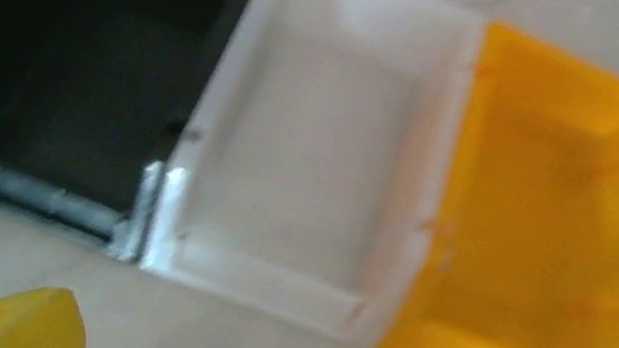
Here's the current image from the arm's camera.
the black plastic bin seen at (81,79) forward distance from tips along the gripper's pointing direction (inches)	9.0
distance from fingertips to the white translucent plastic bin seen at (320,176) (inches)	9.4
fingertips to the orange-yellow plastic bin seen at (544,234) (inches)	11.4
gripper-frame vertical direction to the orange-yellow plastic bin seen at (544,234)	down
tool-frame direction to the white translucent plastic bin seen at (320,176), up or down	down
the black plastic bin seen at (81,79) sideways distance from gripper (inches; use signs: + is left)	6.3
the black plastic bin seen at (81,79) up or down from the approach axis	down
